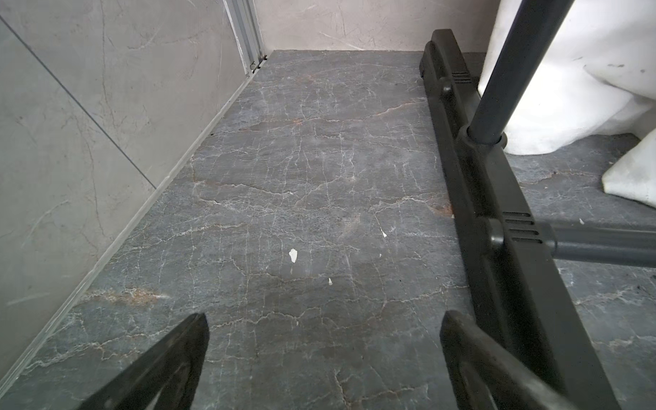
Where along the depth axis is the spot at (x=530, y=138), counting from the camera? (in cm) 21.1 cm
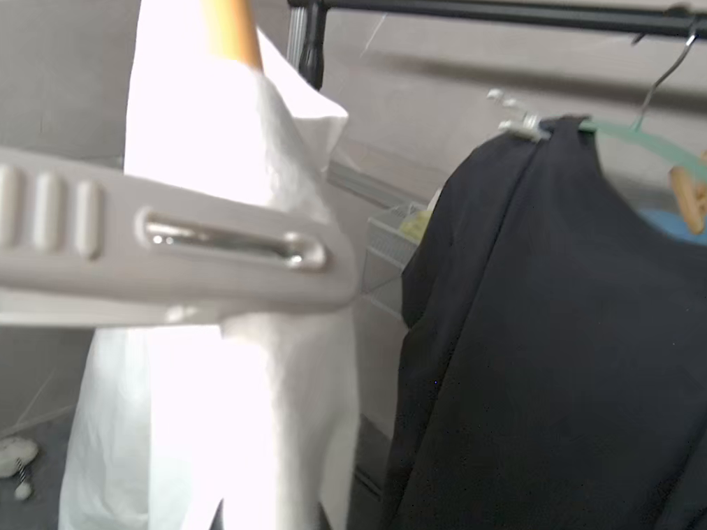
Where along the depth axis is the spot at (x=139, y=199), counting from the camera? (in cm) 6.2 cm
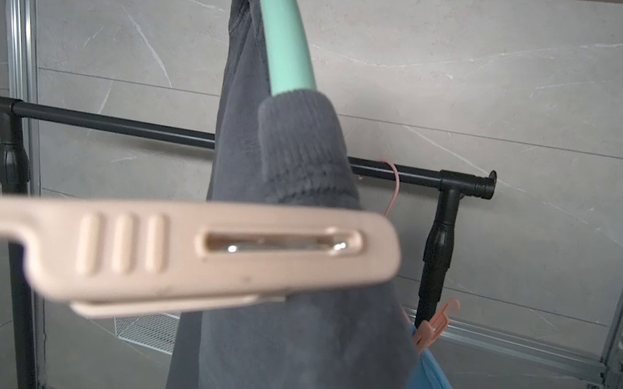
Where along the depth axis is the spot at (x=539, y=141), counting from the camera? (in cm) 51.4 cm
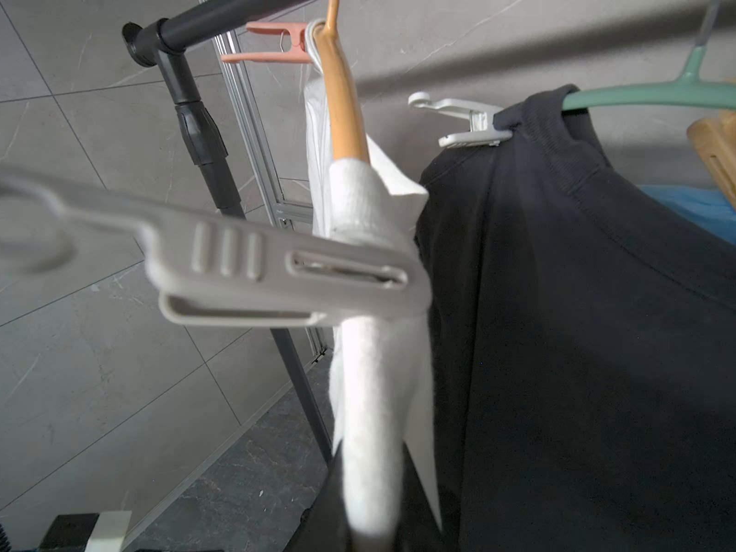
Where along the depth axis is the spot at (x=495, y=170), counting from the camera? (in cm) 21.2 cm
